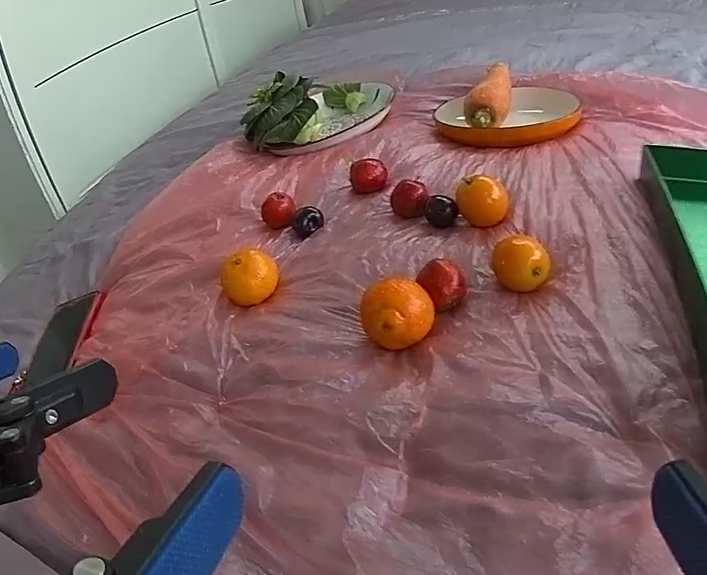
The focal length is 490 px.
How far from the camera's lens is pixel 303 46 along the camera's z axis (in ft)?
3.683

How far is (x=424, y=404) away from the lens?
0.816ft

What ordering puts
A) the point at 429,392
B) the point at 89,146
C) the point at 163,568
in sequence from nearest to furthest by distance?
the point at 163,568
the point at 429,392
the point at 89,146

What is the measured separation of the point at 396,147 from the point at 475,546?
1.390 feet

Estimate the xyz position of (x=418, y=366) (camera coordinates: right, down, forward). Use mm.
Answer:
(36, 44, 271)

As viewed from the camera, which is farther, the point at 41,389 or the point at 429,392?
the point at 429,392

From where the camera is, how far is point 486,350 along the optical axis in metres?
0.265

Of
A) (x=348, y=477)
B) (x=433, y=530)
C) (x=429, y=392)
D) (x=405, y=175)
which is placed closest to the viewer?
(x=433, y=530)

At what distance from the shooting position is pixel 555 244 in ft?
1.048

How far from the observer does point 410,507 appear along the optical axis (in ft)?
0.675

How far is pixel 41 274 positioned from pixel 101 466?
37.5 centimetres

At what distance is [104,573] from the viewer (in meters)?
0.068

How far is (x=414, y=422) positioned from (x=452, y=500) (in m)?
0.050

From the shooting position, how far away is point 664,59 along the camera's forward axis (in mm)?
640

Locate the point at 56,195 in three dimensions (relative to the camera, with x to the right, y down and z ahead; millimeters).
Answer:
(-717, -225, 996)

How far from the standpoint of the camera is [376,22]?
3.846 feet

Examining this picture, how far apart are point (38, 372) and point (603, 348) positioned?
0.474 metres

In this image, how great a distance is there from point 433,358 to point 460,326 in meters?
0.030

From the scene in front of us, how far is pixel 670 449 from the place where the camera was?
18.5cm

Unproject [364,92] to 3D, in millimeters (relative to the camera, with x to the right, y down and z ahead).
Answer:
(7, -286, 680)

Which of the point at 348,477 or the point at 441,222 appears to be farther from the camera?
the point at 441,222

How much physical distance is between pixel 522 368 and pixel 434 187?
22.2 centimetres
